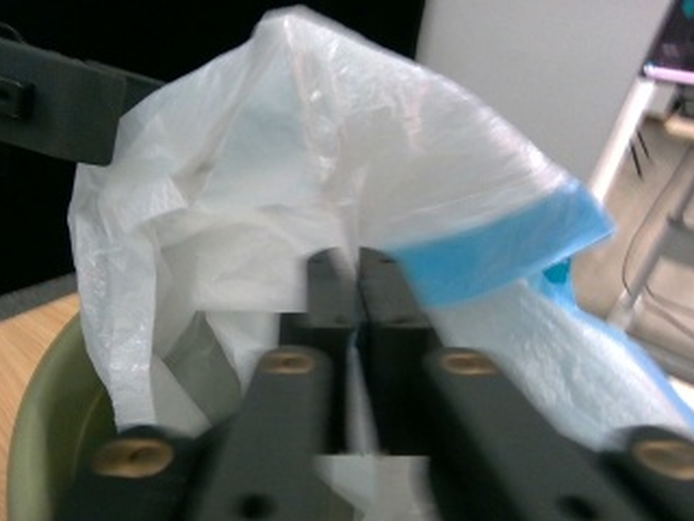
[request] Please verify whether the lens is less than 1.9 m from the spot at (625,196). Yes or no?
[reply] no
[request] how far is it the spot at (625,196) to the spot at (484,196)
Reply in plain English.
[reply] Measured in 3D, the distance from the spot at (625,196) to the spot at (484,196) is 3.40 m.
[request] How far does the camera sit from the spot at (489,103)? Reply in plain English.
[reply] The distance from the camera to the spot at (489,103) is 1.77 m.
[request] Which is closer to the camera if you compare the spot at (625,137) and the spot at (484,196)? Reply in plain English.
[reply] In the comparison between the spot at (625,137) and the spot at (484,196), the closer to the camera is the spot at (484,196).
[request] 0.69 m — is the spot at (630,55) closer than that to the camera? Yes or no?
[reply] no
